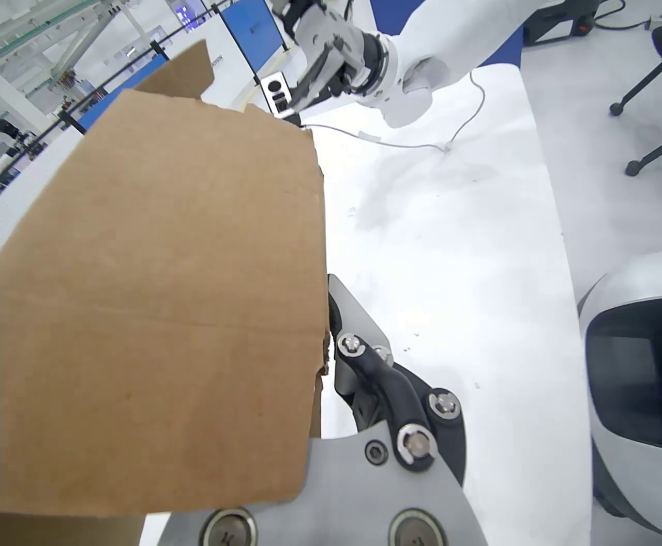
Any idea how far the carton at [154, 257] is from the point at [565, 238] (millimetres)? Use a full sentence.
The direct distance between the carton at [154, 257] and the point at [565, 238] works out to 1293 millimetres.

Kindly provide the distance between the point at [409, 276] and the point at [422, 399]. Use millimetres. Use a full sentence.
From the point at [409, 276] to the point at [422, 399] it is 268 millimetres.

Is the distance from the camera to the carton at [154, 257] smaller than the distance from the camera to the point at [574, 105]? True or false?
true

